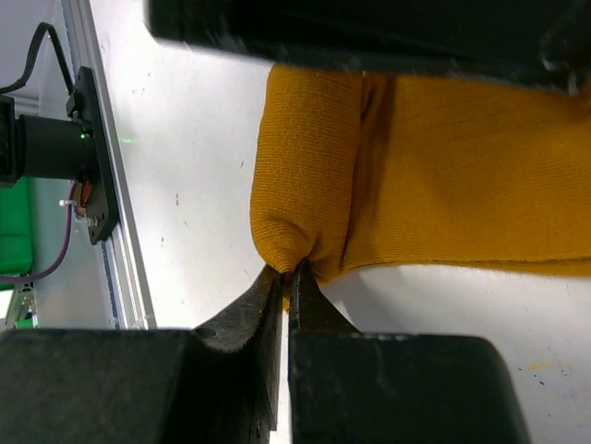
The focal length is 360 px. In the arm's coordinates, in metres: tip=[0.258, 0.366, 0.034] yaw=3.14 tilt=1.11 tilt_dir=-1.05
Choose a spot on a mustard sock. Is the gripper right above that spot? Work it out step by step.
Mustard sock: at (434, 166)
Going straight down, the gripper lands at: (319, 262)
Gap right in the picture ≈ 0.054 m
Gap up in the picture ≈ 0.036 m
Picture right, in the arm's axes = (cos(yaw), sin(yaw)) = (cos(3.14), sin(3.14)) = (-1.000, 0.002)
Picture up, in the arm's axes = (-sin(yaw), cos(yaw)) = (-0.002, -1.000)
Move = gap right * picture right + gap up * picture up = 0.054 * (-1.000, 0.002) + 0.036 * (-0.002, -1.000) = (-0.054, -0.036) m
Goal = tip + move = (0.258, 0.366) + (-0.054, -0.036) = (0.204, 0.330) m
Length of the move = sqrt((-0.054)^2 + (-0.036)^2) = 0.065 m
Lined up (within 0.02 m)? 0.065 >= 0.02, so no
